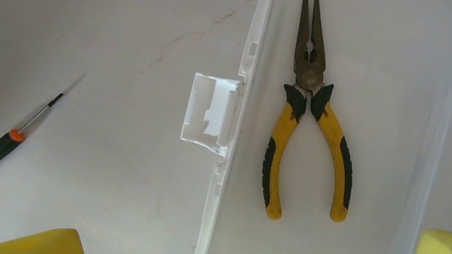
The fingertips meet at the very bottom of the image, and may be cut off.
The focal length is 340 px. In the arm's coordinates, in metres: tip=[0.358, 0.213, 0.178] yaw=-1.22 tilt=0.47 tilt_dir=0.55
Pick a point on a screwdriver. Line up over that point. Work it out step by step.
Screwdriver: pixel (15, 137)
Where the gripper would land: (267, 172)
Error right in the image ≈ -0.204 m
Error up in the image ≈ 0.022 m
Image right, in the arm's axes = (cos(yaw), sin(yaw)) = (cos(-1.22), sin(-1.22)) = (0.344, -0.939)
Image up, in the arm's axes = (-sin(yaw), cos(yaw)) = (0.939, 0.344)
Move = error right × image right + error up × image up = -0.204 × (0.344, -0.939) + 0.022 × (0.939, 0.344) = (-0.050, 0.199) m
Target = tip + move = (0.358, 0.213) + (-0.050, 0.199) = (0.308, 0.412) m
Length of the move = √((-0.050)² + 0.199²) = 0.205 m
Lined up before the move (within 0.02 m)? 0.205 ≥ 0.02, so no
